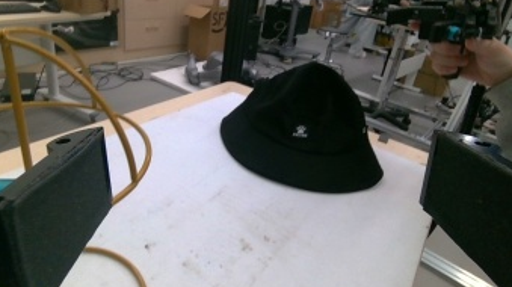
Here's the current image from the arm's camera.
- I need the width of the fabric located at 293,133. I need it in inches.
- 8.9 inches
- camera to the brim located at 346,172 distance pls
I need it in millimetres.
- 544 millimetres
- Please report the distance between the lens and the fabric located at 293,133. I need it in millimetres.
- 574 millimetres
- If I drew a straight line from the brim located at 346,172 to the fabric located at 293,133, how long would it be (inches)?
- 4.3 inches
